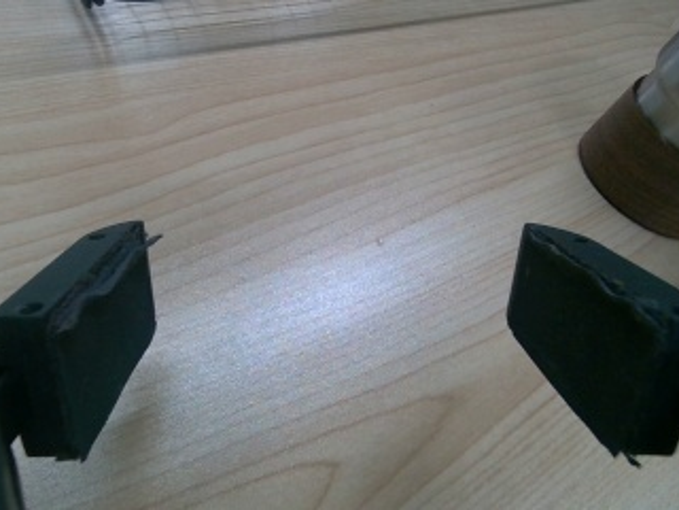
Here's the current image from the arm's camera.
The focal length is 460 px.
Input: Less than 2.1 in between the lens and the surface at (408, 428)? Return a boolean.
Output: false
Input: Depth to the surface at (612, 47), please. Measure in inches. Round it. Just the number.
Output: 12
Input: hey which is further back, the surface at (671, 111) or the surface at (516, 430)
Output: surface at (671, 111)
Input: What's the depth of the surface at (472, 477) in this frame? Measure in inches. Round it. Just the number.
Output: 5
